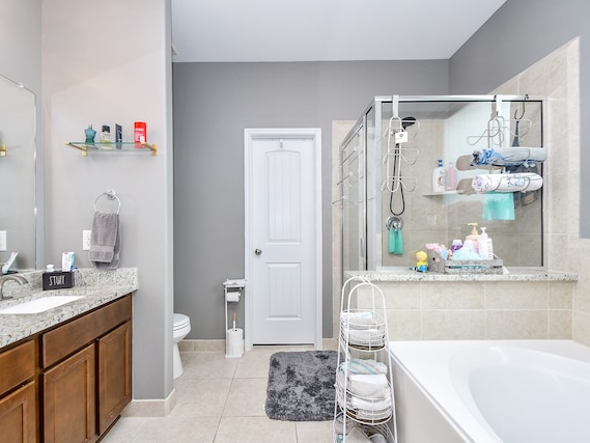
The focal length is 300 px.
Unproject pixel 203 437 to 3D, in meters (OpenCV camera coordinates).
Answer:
(-0.53, 1.25, 1.70)

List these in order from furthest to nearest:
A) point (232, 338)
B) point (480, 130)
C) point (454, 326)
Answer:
point (232, 338), point (480, 130), point (454, 326)

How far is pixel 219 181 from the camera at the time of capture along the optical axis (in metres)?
2.94

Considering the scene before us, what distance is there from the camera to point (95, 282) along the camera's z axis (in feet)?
6.04

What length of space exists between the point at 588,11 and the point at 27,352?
311 centimetres

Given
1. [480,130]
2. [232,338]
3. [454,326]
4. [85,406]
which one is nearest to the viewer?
[85,406]

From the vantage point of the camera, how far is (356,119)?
2972 millimetres

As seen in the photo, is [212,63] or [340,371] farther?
[212,63]

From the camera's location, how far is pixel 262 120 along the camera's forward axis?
2.96m

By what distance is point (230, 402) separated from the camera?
2.04 m

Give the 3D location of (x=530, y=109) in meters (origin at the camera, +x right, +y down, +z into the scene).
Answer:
(1.49, -0.71, 1.92)

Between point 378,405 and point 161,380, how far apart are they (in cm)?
134

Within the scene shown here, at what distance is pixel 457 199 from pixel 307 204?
4.52ft

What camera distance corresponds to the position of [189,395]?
2.11 meters

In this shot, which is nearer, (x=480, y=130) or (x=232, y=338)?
(x=480, y=130)

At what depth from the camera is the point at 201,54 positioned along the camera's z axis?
2.81 metres

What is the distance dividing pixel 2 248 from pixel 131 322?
2.62 ft

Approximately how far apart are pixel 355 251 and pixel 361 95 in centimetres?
162

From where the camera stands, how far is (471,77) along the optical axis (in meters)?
2.67

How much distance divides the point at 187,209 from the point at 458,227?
2.38m

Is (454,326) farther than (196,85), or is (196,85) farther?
(196,85)

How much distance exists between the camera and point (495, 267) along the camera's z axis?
5.72ft

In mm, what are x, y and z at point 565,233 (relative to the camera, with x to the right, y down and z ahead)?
(1559, 71, 1747)
